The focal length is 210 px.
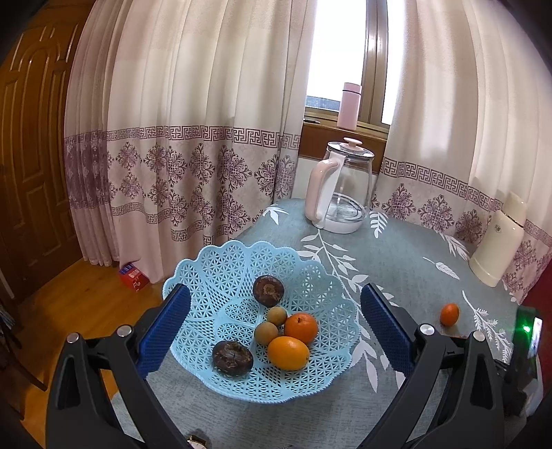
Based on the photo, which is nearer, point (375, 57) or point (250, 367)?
point (250, 367)

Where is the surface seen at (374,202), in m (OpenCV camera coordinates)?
(0.311, -0.074, 0.601)

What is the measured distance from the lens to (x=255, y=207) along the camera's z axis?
27.91 inches

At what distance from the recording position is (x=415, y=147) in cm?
50.8

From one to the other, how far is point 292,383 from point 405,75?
708 millimetres

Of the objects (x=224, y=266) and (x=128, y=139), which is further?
(x=128, y=139)

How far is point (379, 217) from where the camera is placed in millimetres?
557

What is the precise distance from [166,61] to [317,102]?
0.659 metres

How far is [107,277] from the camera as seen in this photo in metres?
1.071

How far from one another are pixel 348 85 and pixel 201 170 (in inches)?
22.30

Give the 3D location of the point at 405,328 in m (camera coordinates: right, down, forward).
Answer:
(0.054, 0.042, 0.068)

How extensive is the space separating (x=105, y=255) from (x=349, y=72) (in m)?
1.697

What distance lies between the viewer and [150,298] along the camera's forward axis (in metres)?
1.036

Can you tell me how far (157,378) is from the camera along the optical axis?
15.7cm

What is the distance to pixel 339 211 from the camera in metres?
0.486

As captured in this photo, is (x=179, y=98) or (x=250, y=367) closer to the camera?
(x=250, y=367)

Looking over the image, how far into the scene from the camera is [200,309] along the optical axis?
0.764ft
